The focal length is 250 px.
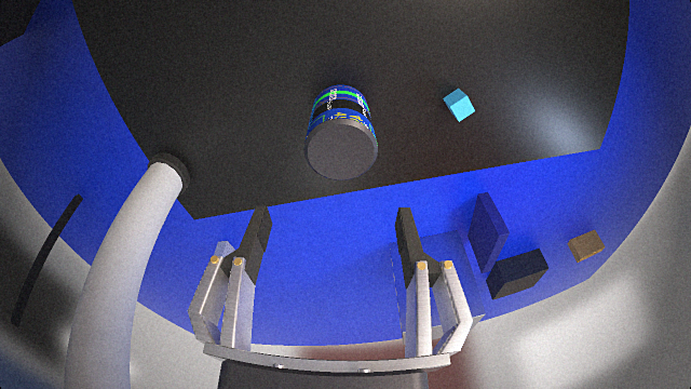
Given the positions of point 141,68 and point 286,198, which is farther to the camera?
point 286,198

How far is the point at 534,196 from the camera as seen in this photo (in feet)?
4.591

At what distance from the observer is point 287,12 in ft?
0.742

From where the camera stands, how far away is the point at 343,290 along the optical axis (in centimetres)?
219.4

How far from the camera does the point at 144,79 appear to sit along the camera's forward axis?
0.834ft

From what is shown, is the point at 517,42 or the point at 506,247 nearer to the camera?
the point at 517,42

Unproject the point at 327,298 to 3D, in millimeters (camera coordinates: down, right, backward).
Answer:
(1057, -181, -2339)

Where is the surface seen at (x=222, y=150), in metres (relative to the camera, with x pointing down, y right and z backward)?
(-0.070, -0.196, -0.356)

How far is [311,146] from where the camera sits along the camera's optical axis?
232 mm

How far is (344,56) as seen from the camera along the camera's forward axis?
269 mm

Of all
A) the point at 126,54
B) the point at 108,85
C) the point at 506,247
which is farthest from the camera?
the point at 506,247

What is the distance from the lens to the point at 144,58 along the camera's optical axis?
0.764ft

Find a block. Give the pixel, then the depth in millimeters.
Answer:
(459, 104), 283 millimeters

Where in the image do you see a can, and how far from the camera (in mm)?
(340, 134), 224 mm

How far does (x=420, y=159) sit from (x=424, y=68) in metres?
0.148

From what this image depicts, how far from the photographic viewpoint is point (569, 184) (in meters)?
1.325

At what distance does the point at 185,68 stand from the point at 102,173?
69.85 inches

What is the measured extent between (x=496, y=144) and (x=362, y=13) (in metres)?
0.294

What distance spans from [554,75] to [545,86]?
0.028 meters
